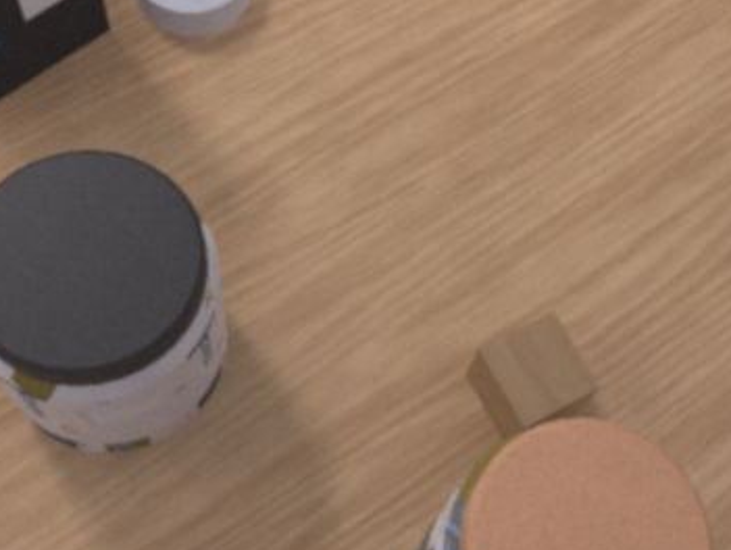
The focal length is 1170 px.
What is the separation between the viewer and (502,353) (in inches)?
17.02

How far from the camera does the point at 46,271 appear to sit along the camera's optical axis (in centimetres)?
36.6

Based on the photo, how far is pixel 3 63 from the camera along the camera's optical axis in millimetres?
472

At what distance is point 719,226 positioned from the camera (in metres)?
0.495

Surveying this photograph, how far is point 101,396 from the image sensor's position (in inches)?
14.67

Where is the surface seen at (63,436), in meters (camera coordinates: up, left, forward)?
(-0.057, 0.106, 0.422)

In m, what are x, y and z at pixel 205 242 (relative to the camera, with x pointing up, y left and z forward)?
(0.010, 0.051, 0.375)

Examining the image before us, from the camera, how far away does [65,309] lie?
1.189ft

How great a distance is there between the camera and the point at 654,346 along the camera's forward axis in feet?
1.552

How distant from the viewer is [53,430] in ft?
1.375

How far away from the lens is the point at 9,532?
1.412 ft

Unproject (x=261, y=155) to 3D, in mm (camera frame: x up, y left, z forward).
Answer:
(50, 44, 492)
